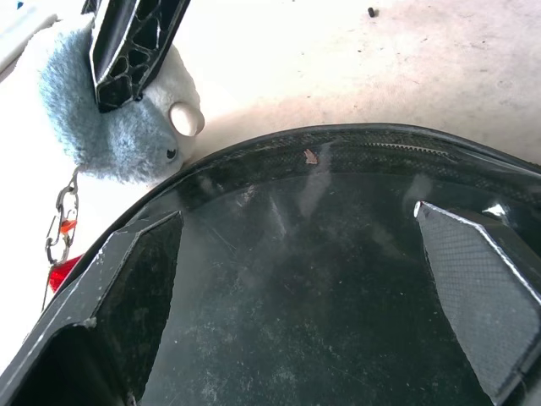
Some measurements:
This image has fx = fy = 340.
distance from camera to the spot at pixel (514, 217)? 10 centimeters
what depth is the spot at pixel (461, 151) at 10 centimeters
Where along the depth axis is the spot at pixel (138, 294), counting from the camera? 7 centimeters
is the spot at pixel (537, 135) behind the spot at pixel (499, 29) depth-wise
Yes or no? no
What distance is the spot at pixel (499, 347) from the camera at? 6 centimeters
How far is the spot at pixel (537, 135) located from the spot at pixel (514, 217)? 3 centimeters
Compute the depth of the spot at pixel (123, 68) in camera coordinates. 12 centimeters
